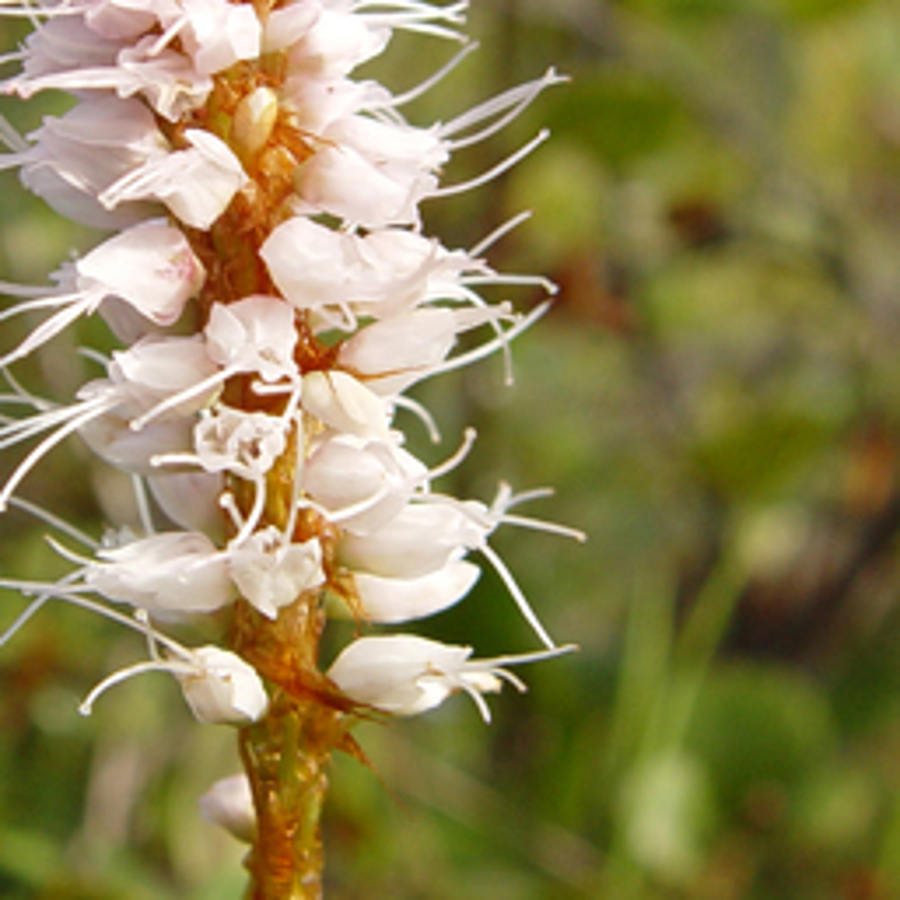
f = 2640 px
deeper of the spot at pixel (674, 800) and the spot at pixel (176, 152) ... the spot at pixel (674, 800)
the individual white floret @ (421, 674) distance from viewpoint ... 12.2 cm
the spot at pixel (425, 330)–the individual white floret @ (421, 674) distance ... 1.6 cm
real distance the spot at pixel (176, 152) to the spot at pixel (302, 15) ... 0.9 cm
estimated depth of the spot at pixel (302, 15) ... 12.2 cm
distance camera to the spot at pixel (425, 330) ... 12.4 cm
